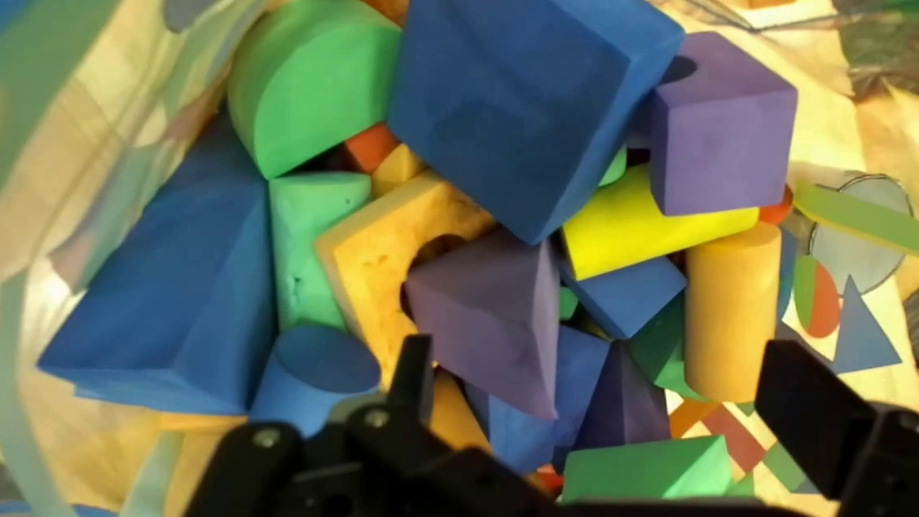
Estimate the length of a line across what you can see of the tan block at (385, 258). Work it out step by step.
True size: about 6.0 cm
Endpoints: (347, 317), (439, 179)
Apparent size = sqrt((439 - 347)^2 + (317 - 179)^2) = 166 px
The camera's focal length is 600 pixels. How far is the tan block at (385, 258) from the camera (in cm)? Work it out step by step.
Depth = focal length * true size / apparent size = 600 * 6.0 / 166 = 21.7 cm
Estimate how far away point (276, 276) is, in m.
0.226
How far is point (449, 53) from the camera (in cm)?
19.4
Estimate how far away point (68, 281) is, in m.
0.170
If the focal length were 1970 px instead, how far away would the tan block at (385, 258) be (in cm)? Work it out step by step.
Depth = focal length * true size / apparent size = 1970 * 6.0 / 166 = 71.2 cm
